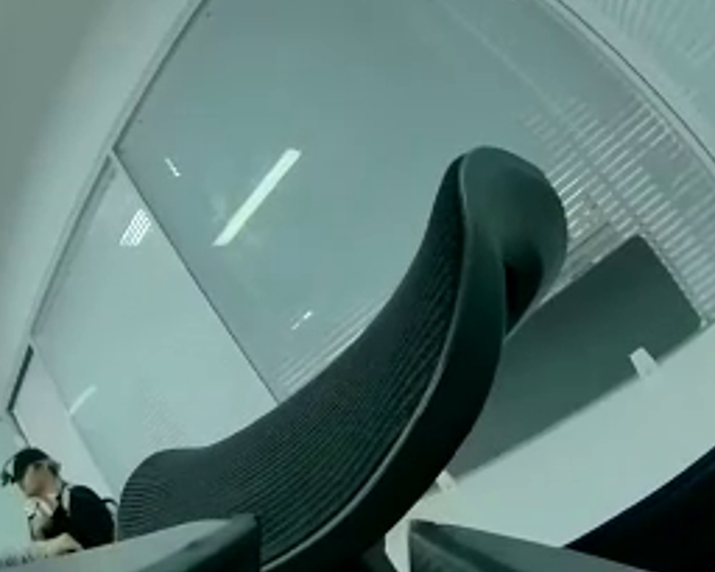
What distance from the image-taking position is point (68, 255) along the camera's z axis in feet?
5.696

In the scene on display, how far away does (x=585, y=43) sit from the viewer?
2.687 feet

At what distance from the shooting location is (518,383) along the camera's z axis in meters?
0.935

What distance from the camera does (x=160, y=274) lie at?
4.808ft

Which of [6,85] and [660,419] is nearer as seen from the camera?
[660,419]

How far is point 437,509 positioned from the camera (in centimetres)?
98.2

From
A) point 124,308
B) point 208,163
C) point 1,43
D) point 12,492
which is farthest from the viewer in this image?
point 12,492

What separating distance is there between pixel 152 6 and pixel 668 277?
1.854 meters

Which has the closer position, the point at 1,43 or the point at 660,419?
the point at 660,419

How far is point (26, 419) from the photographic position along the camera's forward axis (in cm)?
226.9

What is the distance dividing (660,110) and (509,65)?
0.344 meters

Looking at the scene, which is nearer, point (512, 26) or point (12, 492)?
point (512, 26)

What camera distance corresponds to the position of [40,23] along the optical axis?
1.665 meters

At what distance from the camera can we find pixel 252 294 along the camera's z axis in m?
1.285

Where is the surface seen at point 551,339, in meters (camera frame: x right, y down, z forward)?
(0.431, 0.114, 0.894)

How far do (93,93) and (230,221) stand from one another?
98.6cm

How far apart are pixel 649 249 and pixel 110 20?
6.729 ft

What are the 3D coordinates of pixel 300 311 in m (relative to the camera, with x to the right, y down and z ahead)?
(-0.166, 0.073, 1.213)

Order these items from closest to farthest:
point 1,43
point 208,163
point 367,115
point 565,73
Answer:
point 565,73
point 367,115
point 208,163
point 1,43

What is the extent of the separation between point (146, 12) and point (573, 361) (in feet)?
6.032

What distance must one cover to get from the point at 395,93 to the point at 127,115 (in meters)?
1.089

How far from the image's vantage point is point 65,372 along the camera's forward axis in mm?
1885

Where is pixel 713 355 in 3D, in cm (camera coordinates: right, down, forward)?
(67.0, 12.2, 66.4)
